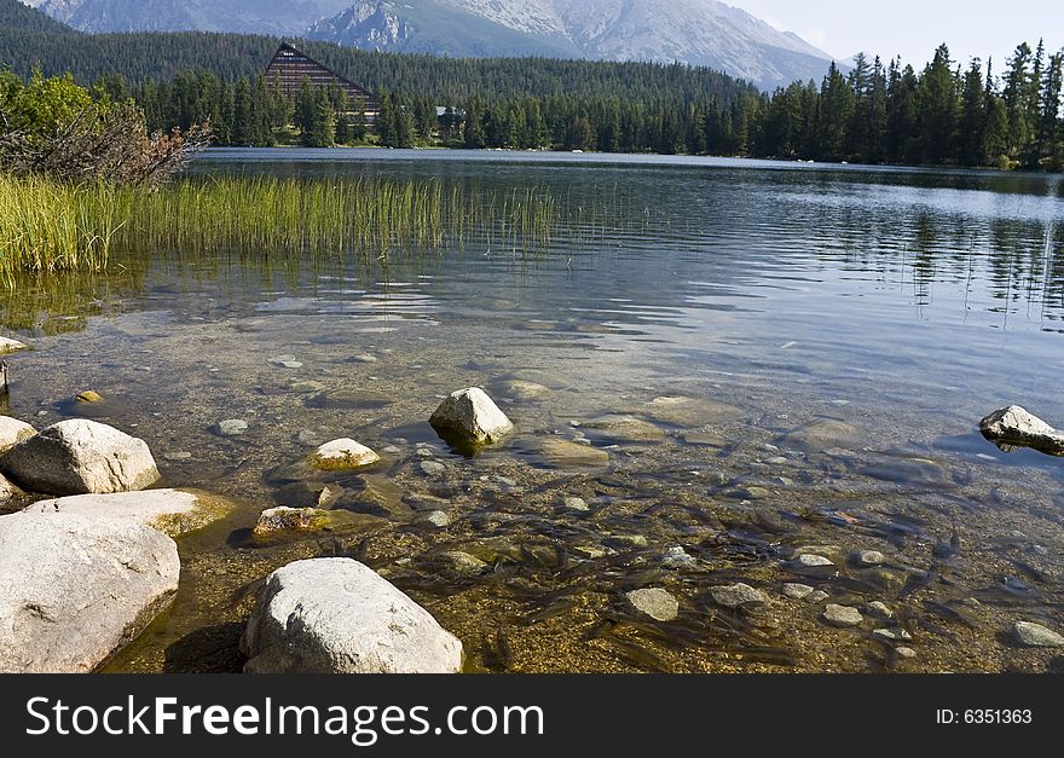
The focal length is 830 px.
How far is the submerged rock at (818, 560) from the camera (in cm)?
564.5
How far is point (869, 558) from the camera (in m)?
5.69
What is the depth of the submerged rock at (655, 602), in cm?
507.4
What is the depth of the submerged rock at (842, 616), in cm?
497.7
